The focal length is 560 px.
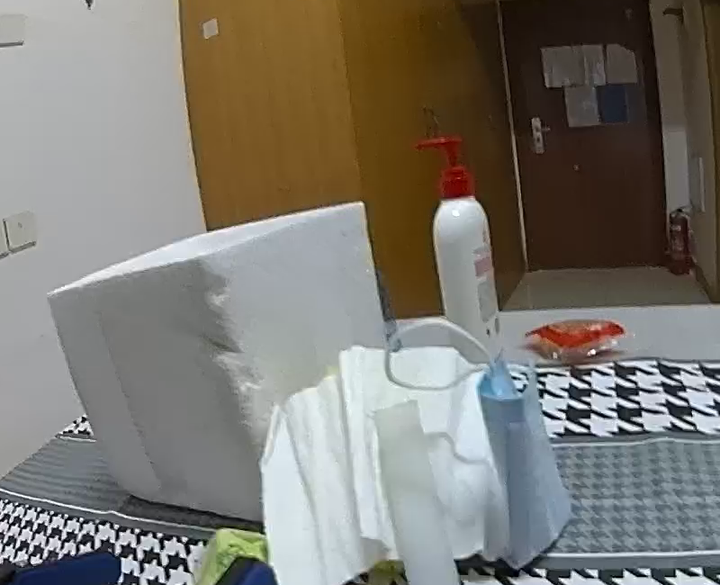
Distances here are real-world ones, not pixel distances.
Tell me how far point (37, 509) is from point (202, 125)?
1.537m

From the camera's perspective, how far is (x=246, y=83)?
1628 millimetres

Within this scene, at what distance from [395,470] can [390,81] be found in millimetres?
1734

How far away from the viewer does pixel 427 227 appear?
204.9cm

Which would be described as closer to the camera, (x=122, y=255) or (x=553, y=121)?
(x=122, y=255)

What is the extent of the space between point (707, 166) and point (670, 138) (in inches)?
33.60

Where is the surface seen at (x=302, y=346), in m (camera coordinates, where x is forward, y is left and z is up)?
(0.332, 0.035, -0.031)

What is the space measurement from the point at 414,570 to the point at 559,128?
12.592 feet

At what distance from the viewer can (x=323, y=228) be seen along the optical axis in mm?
358

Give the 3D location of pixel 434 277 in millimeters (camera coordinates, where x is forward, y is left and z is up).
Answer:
(2096, -280, 57)

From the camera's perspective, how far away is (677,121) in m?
3.210

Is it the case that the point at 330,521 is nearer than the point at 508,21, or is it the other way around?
the point at 330,521

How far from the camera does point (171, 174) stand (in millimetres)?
1674

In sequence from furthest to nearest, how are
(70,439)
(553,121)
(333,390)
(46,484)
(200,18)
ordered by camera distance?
(553,121) → (200,18) → (70,439) → (46,484) → (333,390)

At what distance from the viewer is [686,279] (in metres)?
3.128

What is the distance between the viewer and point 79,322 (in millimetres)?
335

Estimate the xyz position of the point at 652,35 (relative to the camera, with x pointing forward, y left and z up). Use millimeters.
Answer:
(3125, -1819, 1878)

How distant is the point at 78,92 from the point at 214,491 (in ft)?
4.645

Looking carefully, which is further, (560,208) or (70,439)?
(560,208)

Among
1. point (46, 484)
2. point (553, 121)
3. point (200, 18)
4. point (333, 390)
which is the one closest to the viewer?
point (333, 390)

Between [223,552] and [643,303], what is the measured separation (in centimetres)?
305.6

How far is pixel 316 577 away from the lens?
0.216m

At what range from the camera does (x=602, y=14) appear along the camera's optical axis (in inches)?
127.44
